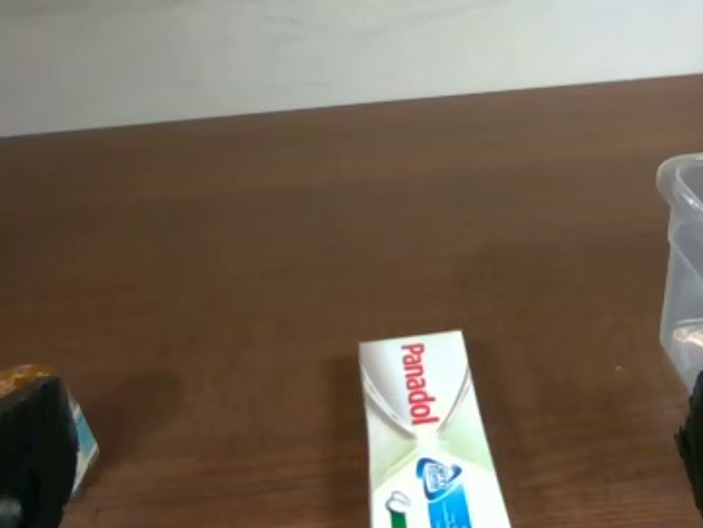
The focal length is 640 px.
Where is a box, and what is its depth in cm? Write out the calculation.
Pixel: (433, 472)
Edge pixels: (369, 439), (483, 432)
Apparent size = √((483 − 369)² + (439 − 432)²) = 114 px
Physical size ≈ 4.6 cm
Distance from the camera = focal length × physical size ÷ apparent size = 640 × 4.6 ÷ 114 = 25.8 cm
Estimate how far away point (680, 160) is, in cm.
28.7
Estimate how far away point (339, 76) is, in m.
0.603
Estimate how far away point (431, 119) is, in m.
0.572
